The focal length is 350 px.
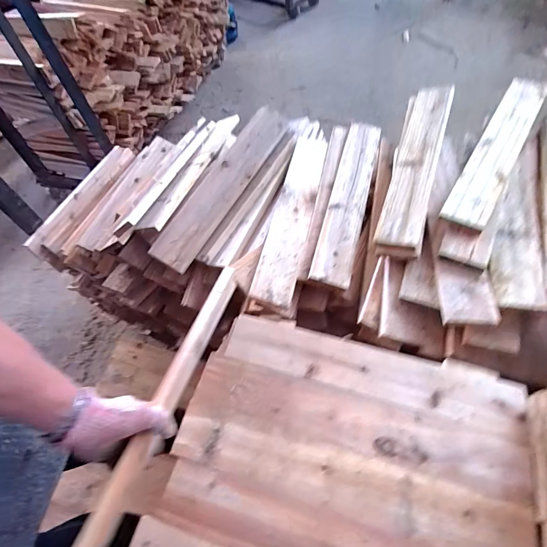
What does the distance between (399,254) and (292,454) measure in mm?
408

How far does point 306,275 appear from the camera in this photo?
71.2cm

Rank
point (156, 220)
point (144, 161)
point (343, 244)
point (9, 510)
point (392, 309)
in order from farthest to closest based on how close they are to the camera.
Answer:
point (144, 161), point (156, 220), point (343, 244), point (392, 309), point (9, 510)

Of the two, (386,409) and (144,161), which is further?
(144,161)

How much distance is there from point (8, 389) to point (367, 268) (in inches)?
24.56

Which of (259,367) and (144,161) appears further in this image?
(144,161)

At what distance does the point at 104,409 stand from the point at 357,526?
366mm

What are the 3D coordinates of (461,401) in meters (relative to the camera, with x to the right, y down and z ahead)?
(0.292, 0.198, 0.552)

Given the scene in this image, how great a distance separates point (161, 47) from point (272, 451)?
226.2cm

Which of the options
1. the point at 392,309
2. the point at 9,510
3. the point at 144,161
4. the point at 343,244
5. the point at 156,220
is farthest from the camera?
the point at 144,161

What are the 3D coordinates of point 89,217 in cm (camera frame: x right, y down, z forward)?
(-61.1, -18.7, 117.2)

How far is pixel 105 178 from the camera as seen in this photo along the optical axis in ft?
4.215

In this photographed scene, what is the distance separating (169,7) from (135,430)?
2545mm

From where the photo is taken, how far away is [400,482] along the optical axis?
49.8 cm

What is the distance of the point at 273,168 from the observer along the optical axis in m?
0.910

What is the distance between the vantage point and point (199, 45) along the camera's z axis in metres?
2.411

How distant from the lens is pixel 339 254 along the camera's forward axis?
73.4cm

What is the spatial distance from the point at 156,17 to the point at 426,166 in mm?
2063

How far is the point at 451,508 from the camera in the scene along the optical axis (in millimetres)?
478

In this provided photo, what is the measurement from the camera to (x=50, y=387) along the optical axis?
0.394 metres

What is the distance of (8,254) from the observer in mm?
1993

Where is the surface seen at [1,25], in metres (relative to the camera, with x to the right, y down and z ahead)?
(-1.032, -0.945, 1.330)

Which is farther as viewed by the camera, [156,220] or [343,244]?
[156,220]
